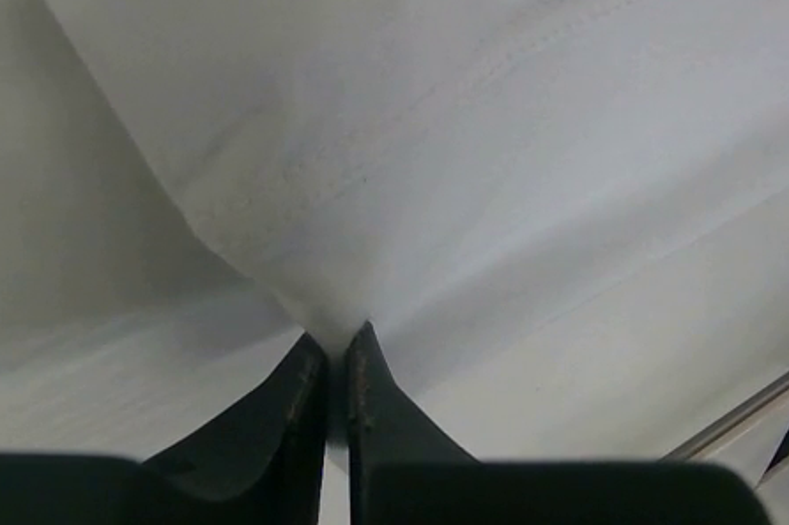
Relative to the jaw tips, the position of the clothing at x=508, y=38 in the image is higher.
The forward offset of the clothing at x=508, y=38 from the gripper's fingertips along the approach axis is 0.05m.
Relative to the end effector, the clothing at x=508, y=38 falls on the right.
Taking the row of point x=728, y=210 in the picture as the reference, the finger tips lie below it.
